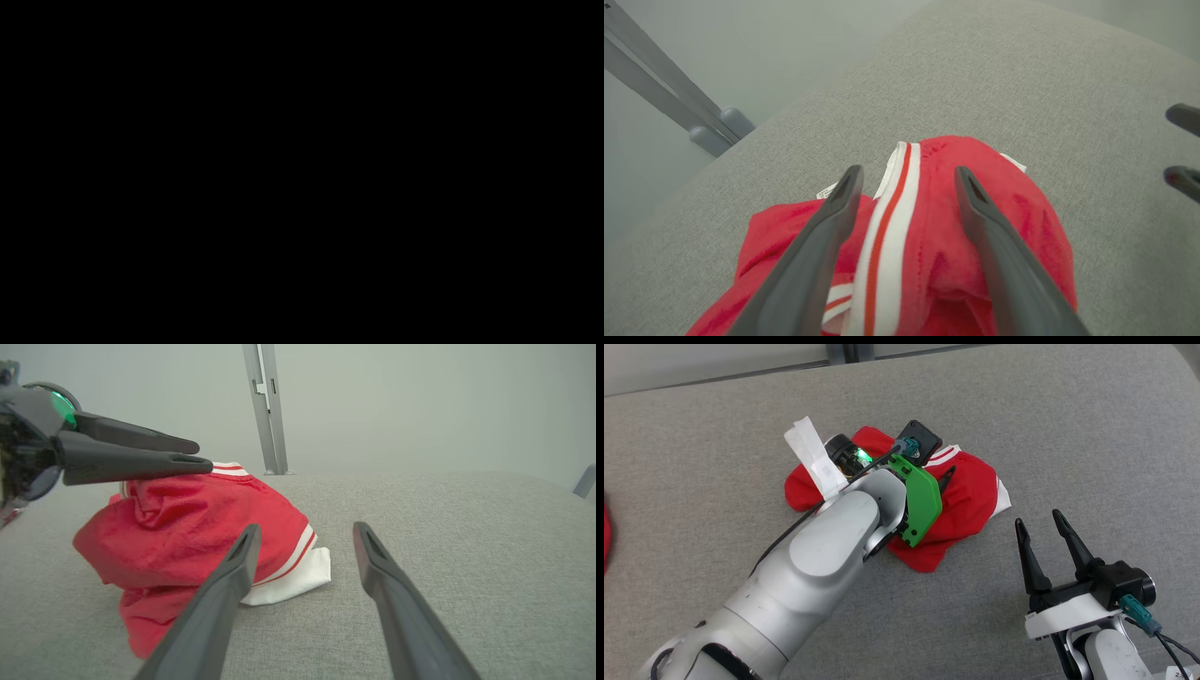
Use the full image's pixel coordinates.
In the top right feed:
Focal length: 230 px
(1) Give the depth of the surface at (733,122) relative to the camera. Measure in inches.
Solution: Roughly 20.2 inches.
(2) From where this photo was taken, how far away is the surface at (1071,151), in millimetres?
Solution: Roughly 226 millimetres.
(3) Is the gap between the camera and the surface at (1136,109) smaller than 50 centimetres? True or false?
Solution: True.
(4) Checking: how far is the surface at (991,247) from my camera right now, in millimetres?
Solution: Roughly 69 millimetres.
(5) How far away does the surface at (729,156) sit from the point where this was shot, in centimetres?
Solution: Roughly 27.1 centimetres.
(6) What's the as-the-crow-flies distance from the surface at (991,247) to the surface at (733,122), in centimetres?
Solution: Roughly 61.8 centimetres.
